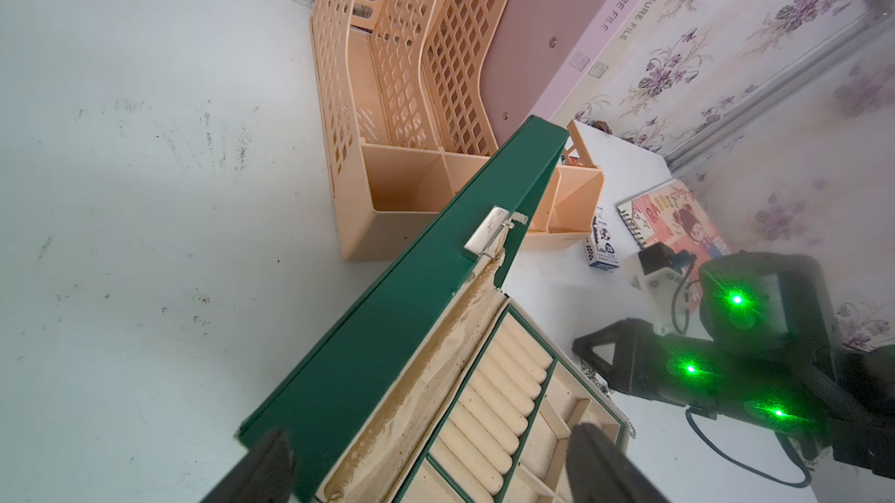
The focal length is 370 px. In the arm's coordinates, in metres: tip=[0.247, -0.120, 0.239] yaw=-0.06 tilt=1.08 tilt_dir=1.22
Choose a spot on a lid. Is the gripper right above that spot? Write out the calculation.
Lid: at (325, 400)
Going straight down, the gripper lands at: (281, 459)
Offset right in the picture ≈ -0.022 m, ignoring height (the point only appears right of the landing spot because of the viewpoint)
Offset up in the picture ≈ 0.012 m
Picture right, in the arm's axes = (cos(yaw), sin(yaw)) = (cos(-0.06), sin(-0.06)) = (0.998, -0.060)
Picture up, in the arm's axes = (-sin(yaw), cos(yaw)) = (0.060, 0.998)
Move = offset right × picture right + offset up × picture up = -0.022 × (0.998, -0.060) + 0.012 × (0.060, 0.998) = (-0.021, 0.013) m
Goal = tip + move = (0.247, -0.120) + (-0.021, 0.013) = (0.226, -0.107) m
Length of the move = √((-0.021)² + 0.013²) = 0.025 m
Lined up (within 0.02 m)? 0.025 ≥ 0.02, so no
